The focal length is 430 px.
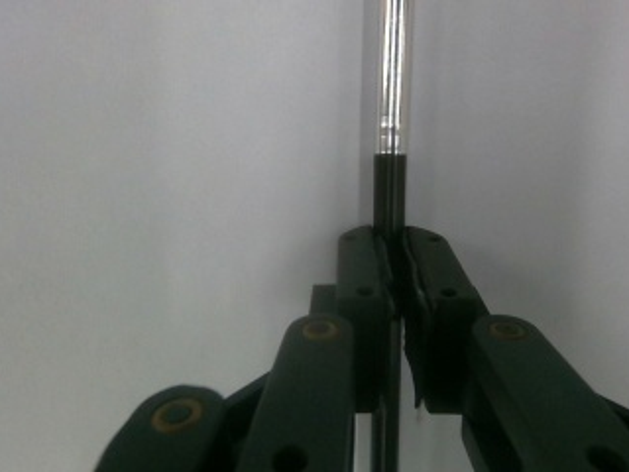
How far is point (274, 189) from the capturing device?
0.107m

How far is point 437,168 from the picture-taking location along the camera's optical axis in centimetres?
10.5

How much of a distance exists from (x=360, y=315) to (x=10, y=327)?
0.317 feet

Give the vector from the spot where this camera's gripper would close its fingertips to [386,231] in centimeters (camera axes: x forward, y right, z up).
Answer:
(-1.9, -0.3, 0.9)

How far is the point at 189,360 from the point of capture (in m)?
0.116

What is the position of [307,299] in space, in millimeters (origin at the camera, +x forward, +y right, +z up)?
(112, -2, -17)

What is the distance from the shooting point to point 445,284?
0.073 meters

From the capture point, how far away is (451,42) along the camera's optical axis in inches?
3.93

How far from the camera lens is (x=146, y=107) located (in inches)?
4.12

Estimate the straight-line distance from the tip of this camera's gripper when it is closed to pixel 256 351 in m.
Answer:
0.041

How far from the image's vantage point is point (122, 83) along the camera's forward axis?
10.4 cm

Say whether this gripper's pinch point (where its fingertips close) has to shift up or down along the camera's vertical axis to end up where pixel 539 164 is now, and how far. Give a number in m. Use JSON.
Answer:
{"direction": "up", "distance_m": 0.026}

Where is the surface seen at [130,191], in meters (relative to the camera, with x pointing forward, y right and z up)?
(0.108, -0.045, 0.011)

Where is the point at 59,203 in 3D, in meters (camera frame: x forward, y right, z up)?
(0.109, -0.062, 0.008)

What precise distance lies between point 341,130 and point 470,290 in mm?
52

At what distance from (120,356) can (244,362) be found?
3.2 centimetres

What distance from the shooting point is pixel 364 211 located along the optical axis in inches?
4.23

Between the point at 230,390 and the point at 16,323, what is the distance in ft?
0.187

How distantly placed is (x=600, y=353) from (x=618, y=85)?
0.238 ft

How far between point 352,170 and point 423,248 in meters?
0.032

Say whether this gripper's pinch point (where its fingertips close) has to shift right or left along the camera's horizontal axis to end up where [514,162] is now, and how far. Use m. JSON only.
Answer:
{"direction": "right", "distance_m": 0.032}

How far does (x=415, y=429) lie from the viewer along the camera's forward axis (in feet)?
0.359
